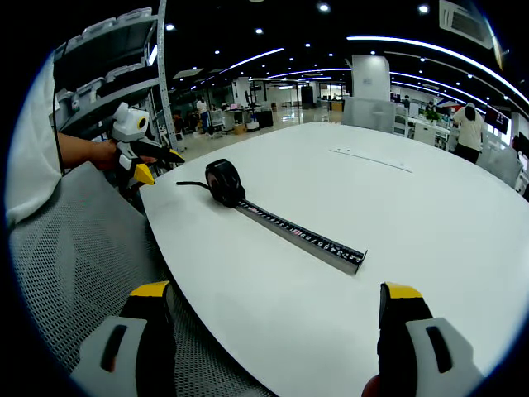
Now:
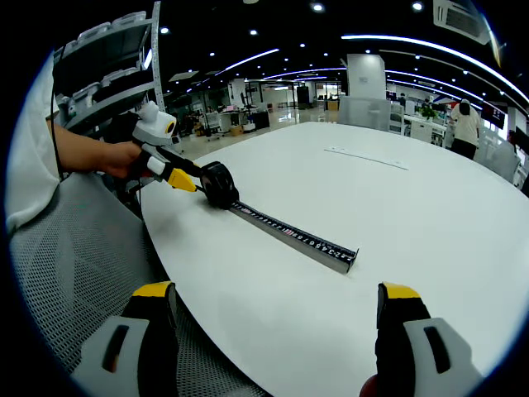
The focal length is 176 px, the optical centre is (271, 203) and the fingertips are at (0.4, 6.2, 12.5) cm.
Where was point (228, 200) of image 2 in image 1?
[234, 199]
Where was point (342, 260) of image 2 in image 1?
[351, 261]
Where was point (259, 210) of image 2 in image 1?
[266, 209]
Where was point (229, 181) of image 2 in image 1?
[236, 179]
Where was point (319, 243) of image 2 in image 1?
[327, 244]
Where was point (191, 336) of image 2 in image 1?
[194, 334]
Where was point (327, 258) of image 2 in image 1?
[335, 259]
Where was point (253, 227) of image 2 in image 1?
[260, 226]
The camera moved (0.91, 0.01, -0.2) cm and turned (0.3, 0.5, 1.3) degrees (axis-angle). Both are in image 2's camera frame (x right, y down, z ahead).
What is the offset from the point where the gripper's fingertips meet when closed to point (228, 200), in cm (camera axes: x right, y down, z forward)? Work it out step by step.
Same point in image 1: (234, 199)
Lens distortion: small
Without the rotation = (234, 199) rotated by (-0.3, -0.5, -1.3) degrees = (232, 201)
Shift in x = 232 - 228 = 4 px, too small to triangulate
Depth ≈ 33.5 cm
Right of the camera ≈ -8.5 cm
Down from the camera ≈ -0.6 cm
Offset = (right, down, depth) - fingertips = (-8.5, -0.6, 33.5) - (0.4, 6.2, 12.5) = (-8.9, -6.8, 21.0) cm
Is that point where the fingertips would close? no
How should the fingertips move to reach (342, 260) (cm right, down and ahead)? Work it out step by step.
Same point in image 1: (351, 261)
Lens distortion: too large to triangulate
Depth ≈ 19.2 cm
Right of the camera ≈ 8.5 cm
Down from the camera ≈ 6.8 cm
Offset = (right, down, depth) - fingertips = (8.5, 6.8, 19.2) - (0.4, 6.2, 12.5) = (8.1, 0.6, 6.7) cm
Is that point where the fingertips would close? no
